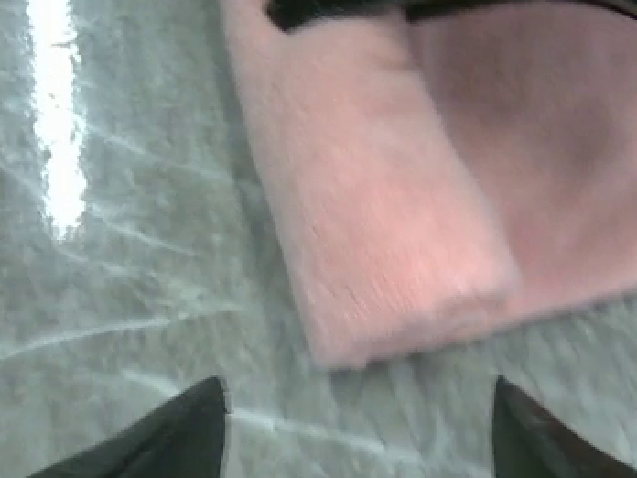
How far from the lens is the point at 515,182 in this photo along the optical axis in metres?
0.284

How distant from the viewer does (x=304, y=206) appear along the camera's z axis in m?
0.221

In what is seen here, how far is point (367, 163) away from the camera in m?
0.215

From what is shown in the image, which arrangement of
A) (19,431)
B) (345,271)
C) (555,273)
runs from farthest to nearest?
(555,273) → (19,431) → (345,271)

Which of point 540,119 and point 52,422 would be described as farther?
point 540,119

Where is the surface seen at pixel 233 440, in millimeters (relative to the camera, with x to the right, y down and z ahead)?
(-31, 75, 264)

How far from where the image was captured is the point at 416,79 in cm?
23.1

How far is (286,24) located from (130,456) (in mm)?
163

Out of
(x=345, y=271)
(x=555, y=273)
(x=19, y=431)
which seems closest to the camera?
(x=345, y=271)

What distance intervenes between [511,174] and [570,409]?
97 mm

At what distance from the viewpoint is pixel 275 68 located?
0.756 feet

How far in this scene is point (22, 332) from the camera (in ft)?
0.862

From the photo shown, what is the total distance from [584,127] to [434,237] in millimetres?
117

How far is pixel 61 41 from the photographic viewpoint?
0.276 m

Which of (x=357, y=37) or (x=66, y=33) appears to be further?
(x=66, y=33)

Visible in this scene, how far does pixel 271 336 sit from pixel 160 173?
0.072 meters

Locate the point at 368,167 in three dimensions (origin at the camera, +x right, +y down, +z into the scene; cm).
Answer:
(1.5, -2.1, 21.5)

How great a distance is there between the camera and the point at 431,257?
0.208 meters

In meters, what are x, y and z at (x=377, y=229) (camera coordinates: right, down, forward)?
(0.018, -0.002, 0.211)

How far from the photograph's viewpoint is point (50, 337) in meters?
0.263

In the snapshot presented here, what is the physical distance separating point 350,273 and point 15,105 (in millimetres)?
143

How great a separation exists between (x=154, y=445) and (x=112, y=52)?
0.203m
